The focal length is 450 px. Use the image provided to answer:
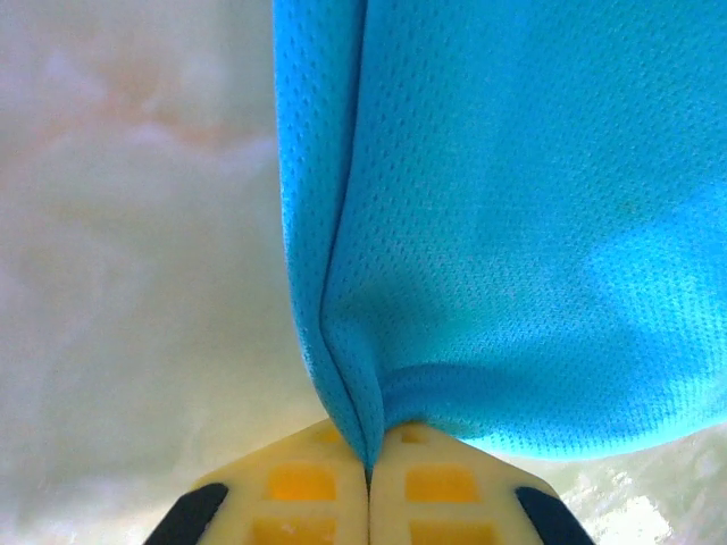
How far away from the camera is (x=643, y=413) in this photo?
0.369 feet

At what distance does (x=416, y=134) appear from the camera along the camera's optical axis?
0.071m

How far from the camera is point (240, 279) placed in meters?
0.072

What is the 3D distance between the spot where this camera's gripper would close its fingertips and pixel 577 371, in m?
0.051

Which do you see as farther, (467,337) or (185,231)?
(467,337)

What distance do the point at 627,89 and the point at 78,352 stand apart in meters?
0.105

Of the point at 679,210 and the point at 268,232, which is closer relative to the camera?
the point at 268,232

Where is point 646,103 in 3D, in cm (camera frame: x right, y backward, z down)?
(5.4, -8.5, -3.2)

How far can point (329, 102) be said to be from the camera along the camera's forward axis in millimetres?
63

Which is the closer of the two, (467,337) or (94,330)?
(94,330)

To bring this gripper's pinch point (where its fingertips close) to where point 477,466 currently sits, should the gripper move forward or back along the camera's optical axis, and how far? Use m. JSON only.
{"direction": "back", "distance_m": 0.025}

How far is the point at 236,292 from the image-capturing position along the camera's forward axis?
7.3 centimetres

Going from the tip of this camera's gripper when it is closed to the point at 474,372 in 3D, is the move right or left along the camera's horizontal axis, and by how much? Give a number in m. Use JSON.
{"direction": "right", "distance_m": 0.023}

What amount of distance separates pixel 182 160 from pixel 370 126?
28mm

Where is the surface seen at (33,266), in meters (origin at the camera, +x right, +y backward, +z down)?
(-0.045, -0.060, -0.001)

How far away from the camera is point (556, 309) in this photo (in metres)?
0.098

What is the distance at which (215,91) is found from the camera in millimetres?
60

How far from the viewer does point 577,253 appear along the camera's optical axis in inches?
3.70

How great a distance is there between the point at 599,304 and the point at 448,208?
0.158 feet

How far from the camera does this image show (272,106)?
6.4 cm

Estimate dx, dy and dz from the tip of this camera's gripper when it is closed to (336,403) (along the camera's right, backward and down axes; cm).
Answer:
(-0.6, 1.9, -0.7)

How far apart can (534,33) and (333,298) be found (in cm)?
5.5

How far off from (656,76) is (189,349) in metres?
0.098

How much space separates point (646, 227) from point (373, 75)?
0.070m

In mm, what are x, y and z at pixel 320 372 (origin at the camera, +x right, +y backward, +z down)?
(-7, -75, 17)
